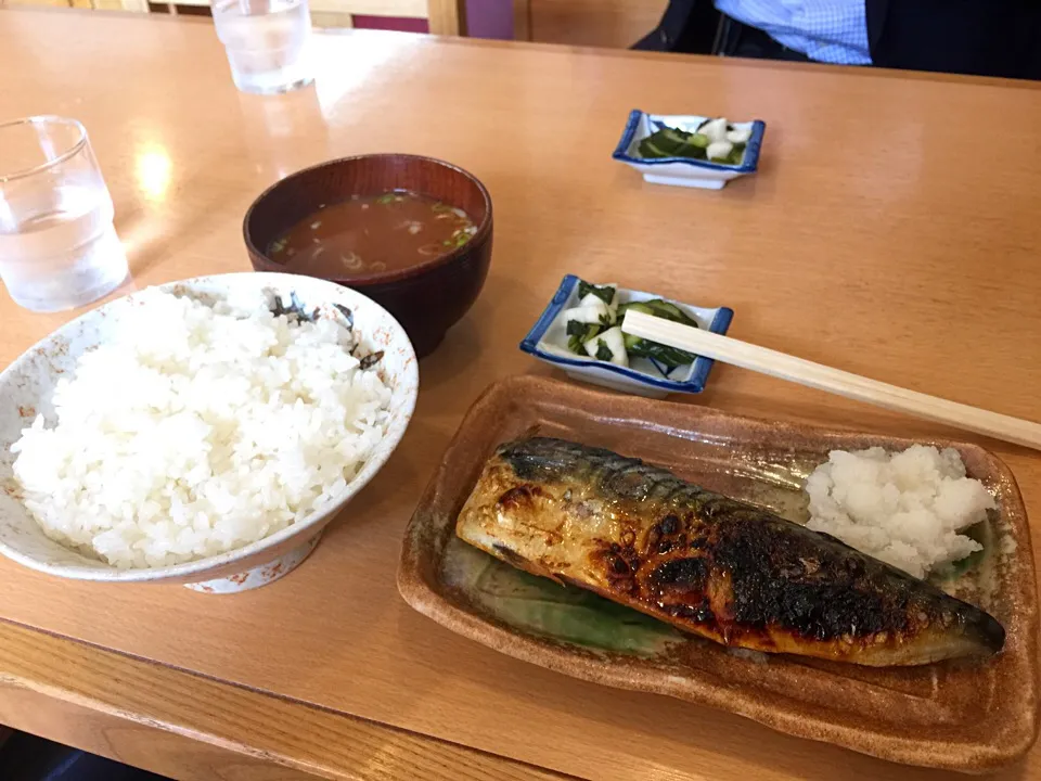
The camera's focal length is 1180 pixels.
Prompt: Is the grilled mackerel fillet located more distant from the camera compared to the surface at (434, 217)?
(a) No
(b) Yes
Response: a

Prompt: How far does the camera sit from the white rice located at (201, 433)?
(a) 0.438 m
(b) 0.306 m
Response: a

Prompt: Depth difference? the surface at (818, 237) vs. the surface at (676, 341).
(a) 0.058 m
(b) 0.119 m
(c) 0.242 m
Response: b

